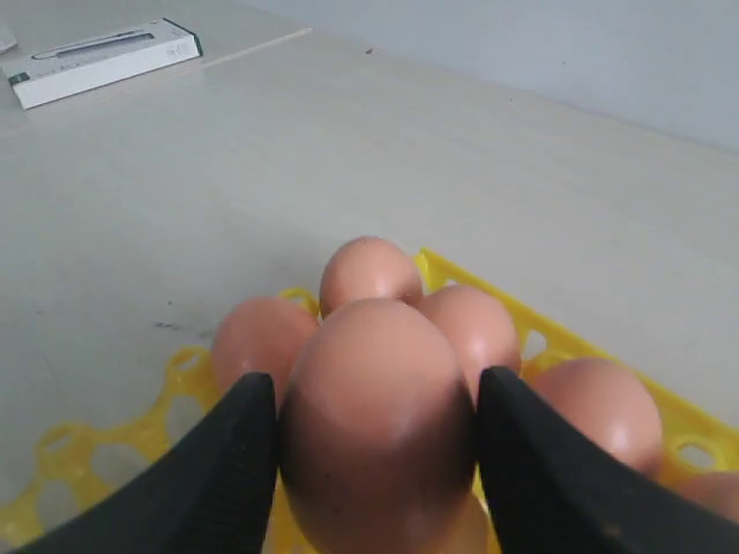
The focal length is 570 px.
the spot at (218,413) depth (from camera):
3.8 in
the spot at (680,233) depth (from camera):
12.7 in
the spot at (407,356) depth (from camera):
4.1 in
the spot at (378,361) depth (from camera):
4.1 in
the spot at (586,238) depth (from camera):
12.9 in
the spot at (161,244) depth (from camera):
14.5 in
